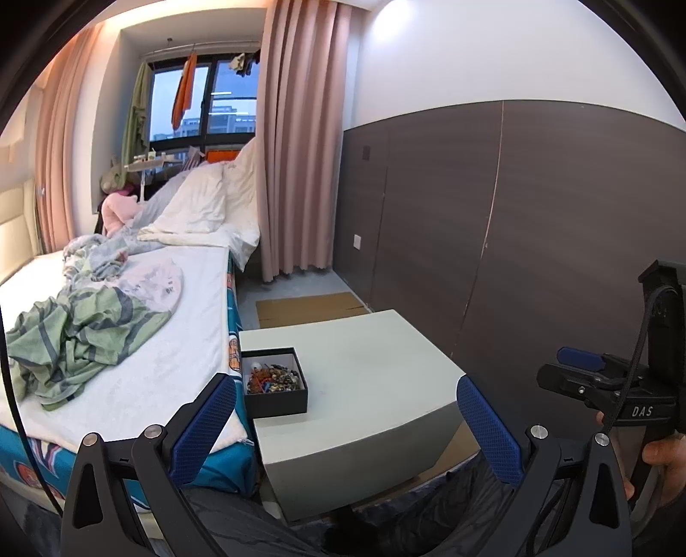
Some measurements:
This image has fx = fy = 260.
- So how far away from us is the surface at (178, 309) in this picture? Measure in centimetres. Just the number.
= 65.9
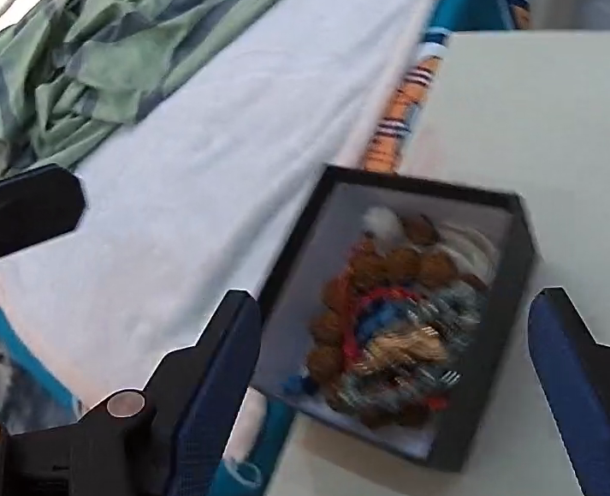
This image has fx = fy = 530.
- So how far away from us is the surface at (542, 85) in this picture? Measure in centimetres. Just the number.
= 28.9
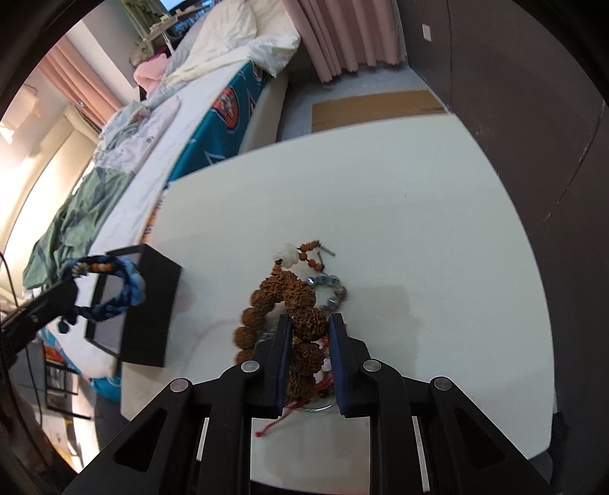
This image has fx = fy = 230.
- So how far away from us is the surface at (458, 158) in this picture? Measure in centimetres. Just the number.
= 18.3
